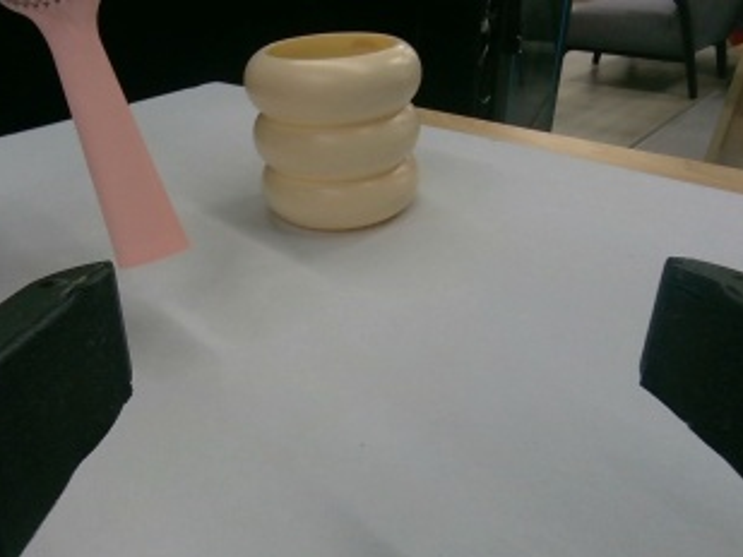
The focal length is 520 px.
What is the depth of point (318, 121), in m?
0.281
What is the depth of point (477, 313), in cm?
25.1
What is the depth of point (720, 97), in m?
2.845
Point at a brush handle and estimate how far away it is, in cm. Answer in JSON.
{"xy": [121, 154], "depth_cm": 21.4}
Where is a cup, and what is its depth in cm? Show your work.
Position in the image: (335, 128)
Edges: (253, 130), (419, 130)
Apparent size = 419 - 253 = 166 px
Physical size: about 9.8 cm
Distance = focal length * physical size / apparent size = 520 * 9.8 / 166 = 30.7 cm
